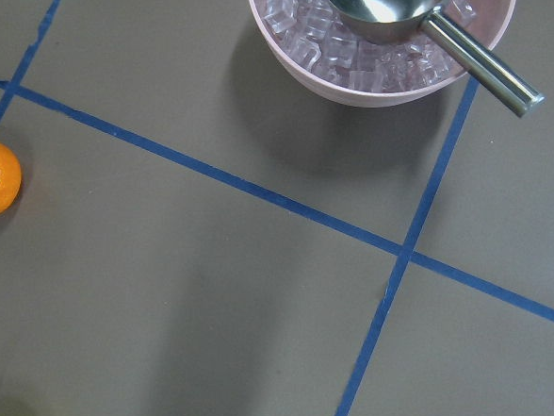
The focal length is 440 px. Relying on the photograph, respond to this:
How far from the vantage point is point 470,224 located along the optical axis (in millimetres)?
387

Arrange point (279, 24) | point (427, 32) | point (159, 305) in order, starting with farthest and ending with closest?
1. point (159, 305)
2. point (279, 24)
3. point (427, 32)

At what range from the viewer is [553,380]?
36.8 centimetres

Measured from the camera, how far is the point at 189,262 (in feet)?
1.28

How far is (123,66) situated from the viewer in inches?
16.33

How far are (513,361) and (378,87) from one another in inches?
10.20

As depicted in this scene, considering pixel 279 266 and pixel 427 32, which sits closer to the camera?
pixel 427 32

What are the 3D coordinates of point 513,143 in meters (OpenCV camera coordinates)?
(0.214, -0.058, 0.395)

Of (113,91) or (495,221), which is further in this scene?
(113,91)

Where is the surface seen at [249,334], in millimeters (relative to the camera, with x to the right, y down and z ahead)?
(-24, 110, 380)

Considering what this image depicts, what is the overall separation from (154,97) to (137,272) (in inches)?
6.40

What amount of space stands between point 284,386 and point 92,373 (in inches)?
6.58

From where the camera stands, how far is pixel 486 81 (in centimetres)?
28.9

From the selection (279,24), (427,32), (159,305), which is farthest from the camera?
(159,305)

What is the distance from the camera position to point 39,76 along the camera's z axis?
0.42m

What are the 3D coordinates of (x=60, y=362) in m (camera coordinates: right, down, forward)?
(-0.190, 0.136, 0.382)

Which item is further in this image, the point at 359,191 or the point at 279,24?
the point at 359,191

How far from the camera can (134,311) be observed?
1.265 ft

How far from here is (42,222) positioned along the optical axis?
39.8cm

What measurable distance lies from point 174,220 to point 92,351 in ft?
0.44

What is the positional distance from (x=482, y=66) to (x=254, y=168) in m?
0.20

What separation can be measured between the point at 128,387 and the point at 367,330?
8.40 inches

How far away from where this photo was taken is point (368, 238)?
38.8cm
